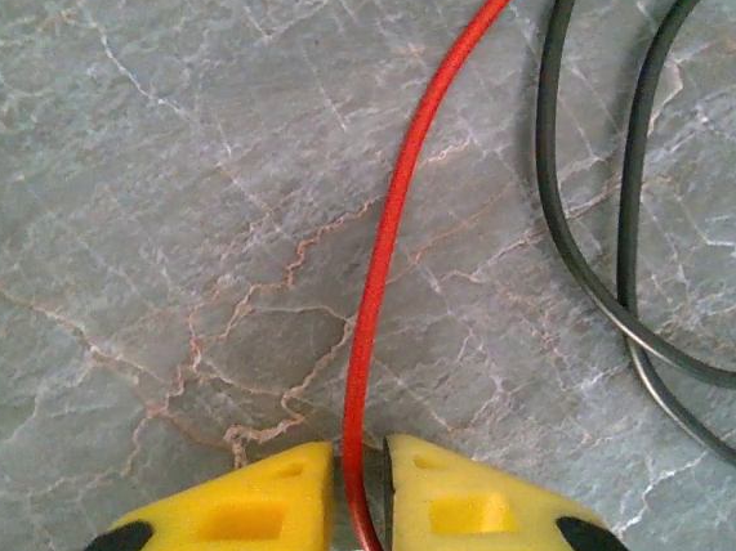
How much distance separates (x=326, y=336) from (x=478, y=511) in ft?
0.124

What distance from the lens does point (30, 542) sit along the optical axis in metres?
0.089

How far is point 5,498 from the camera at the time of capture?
8.8 cm

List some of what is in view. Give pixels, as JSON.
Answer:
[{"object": "black cable", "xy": [552, 197]}, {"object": "red cable", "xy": [391, 223]}]

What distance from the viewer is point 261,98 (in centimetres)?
8.6

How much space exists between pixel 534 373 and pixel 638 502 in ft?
0.116

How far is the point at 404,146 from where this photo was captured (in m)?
0.089

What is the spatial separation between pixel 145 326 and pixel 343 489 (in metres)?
0.047

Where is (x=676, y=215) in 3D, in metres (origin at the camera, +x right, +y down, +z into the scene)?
(0.058, -0.011, 0.097)

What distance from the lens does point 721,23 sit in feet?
0.309

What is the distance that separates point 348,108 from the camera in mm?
88

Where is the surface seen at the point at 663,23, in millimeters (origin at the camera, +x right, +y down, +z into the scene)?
(53, -45, 91)

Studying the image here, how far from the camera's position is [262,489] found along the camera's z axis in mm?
72

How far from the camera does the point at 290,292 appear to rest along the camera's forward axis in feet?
0.295

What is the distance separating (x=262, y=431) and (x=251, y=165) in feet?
0.157
